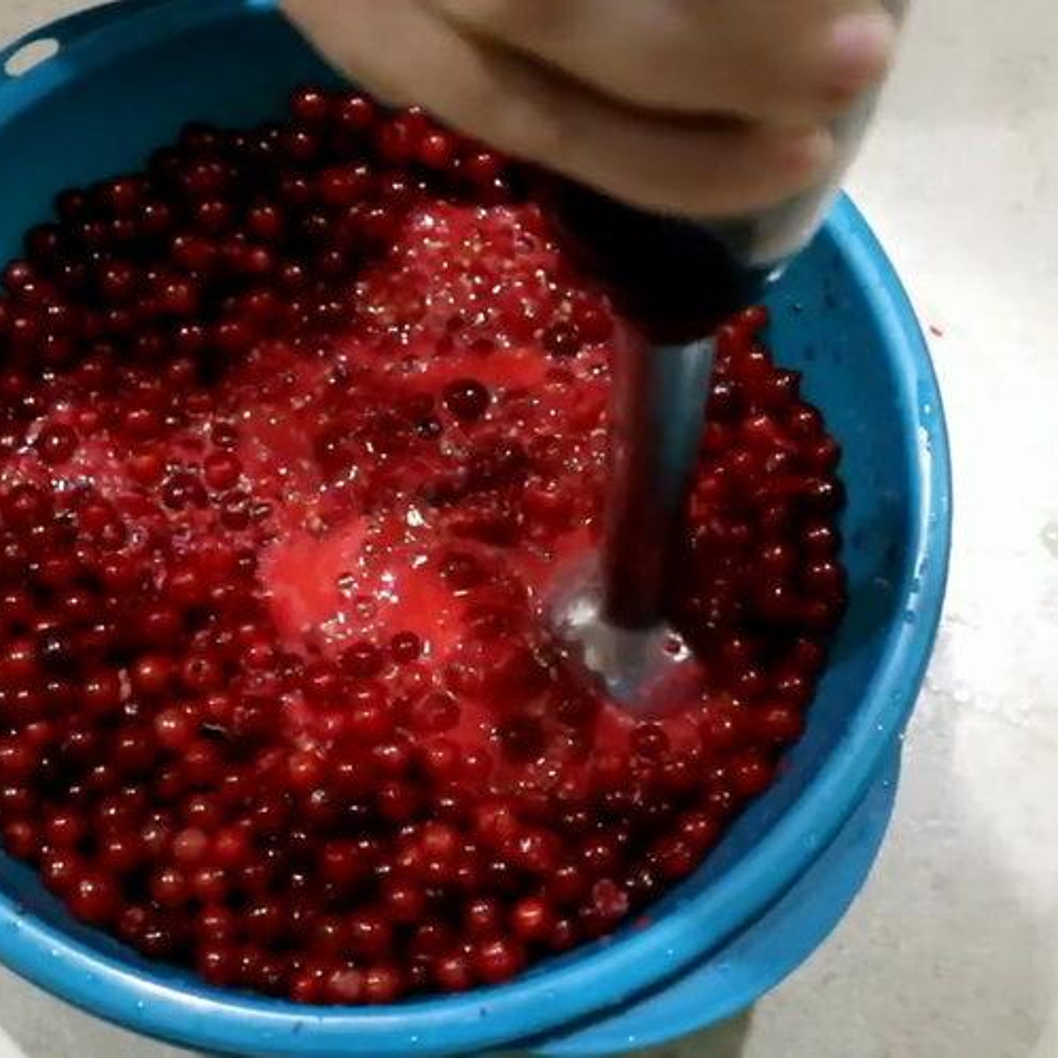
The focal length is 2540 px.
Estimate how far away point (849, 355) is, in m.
0.740
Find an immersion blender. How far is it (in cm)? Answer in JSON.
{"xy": [664, 401], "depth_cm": 58.4}
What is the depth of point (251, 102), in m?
0.808
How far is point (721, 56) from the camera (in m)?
0.434
